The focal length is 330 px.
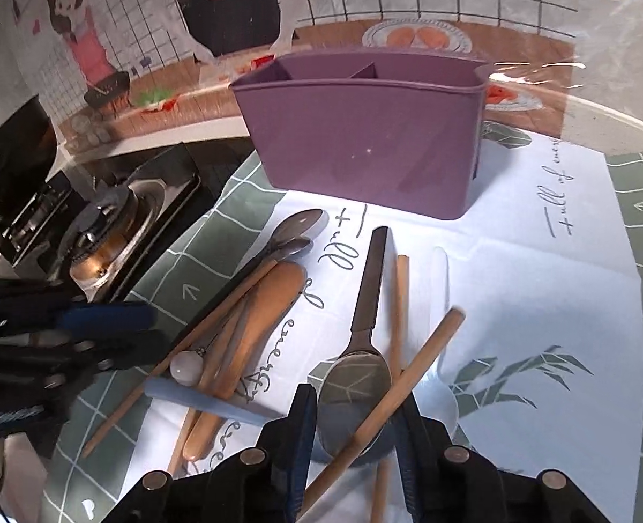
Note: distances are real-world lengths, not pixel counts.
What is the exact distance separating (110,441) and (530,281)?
0.31 meters

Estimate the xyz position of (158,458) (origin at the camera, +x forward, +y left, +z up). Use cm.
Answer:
(16.0, 10.6, -11.6)

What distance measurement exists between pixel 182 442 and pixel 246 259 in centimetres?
14.1

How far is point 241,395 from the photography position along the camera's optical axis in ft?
0.60

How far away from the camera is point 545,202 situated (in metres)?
0.23

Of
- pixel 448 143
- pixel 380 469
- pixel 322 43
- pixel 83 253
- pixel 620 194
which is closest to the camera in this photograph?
pixel 380 469

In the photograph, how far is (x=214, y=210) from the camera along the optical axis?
0.897ft

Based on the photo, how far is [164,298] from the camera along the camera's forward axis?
23.0cm

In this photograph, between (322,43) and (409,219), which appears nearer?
(409,219)

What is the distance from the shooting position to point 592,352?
142 millimetres

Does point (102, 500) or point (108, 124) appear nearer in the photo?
point (102, 500)

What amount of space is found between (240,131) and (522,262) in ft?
1.23

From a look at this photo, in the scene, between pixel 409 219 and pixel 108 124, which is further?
pixel 108 124

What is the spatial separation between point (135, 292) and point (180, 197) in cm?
12.3

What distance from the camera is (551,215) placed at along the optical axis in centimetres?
21.4

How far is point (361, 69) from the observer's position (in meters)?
0.23

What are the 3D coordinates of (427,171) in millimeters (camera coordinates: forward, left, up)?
(213, -71, 63)

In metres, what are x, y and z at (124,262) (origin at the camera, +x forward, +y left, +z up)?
(0.280, 0.192, 0.005)

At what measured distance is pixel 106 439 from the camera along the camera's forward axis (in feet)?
0.56

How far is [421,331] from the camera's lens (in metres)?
0.18

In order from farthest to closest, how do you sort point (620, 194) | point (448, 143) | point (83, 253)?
point (83, 253) > point (620, 194) > point (448, 143)

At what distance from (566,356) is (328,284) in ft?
0.52

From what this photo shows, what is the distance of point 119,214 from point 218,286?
0.16 m
